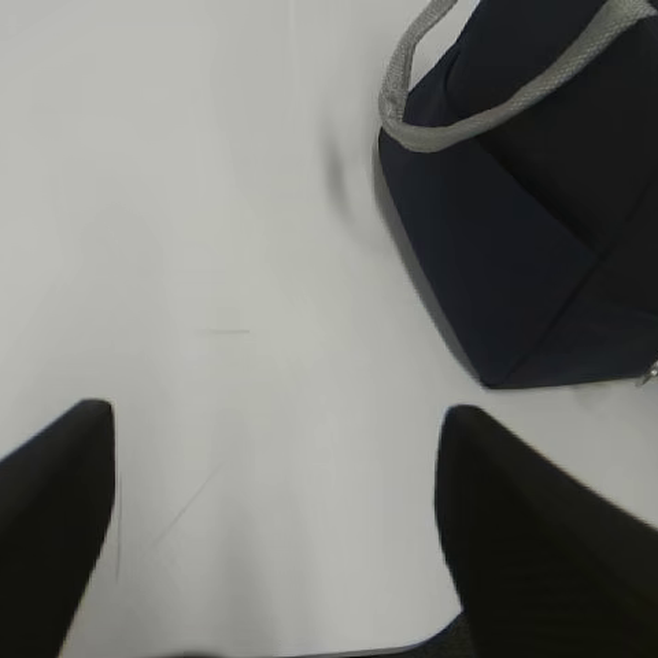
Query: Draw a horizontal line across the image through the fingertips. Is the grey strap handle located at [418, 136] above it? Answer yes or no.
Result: yes
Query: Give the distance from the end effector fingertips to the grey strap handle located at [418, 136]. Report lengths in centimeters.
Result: 29.2 cm
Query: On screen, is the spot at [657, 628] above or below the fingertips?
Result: below
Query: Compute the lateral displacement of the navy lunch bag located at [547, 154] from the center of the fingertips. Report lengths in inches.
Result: right by 5.2 in
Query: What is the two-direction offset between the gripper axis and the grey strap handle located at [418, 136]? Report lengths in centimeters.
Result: right by 7.7 cm / up by 2.7 cm
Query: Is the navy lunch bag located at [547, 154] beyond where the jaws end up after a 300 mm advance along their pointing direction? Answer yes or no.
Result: no
